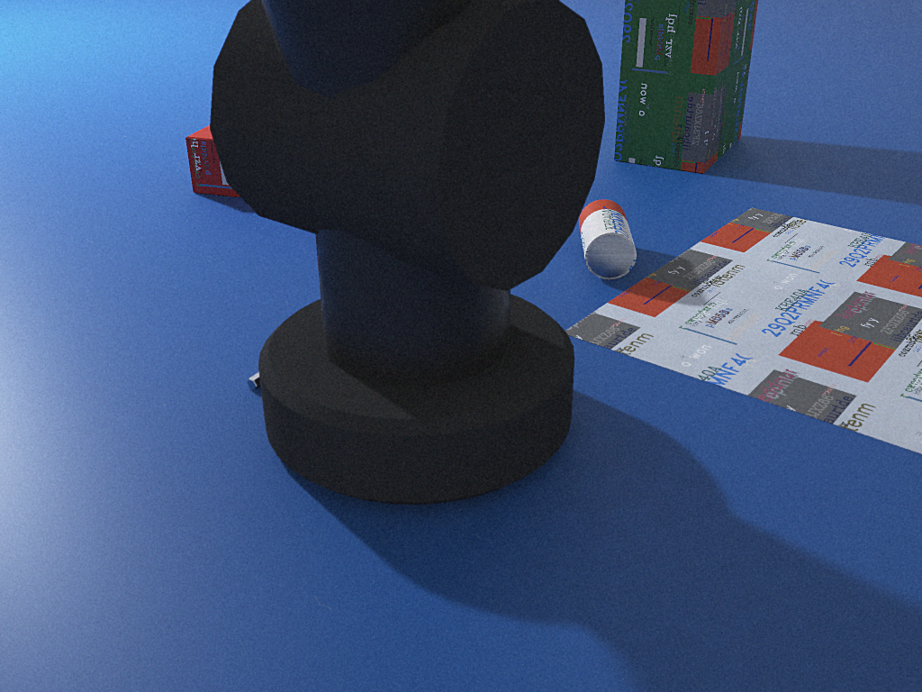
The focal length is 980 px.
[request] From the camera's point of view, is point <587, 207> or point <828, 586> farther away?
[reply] point <587, 207>
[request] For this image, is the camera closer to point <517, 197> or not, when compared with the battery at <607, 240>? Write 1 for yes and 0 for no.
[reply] 1
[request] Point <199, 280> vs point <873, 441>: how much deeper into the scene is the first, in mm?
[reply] around 135mm
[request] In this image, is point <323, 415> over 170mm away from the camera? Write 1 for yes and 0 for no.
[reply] 1
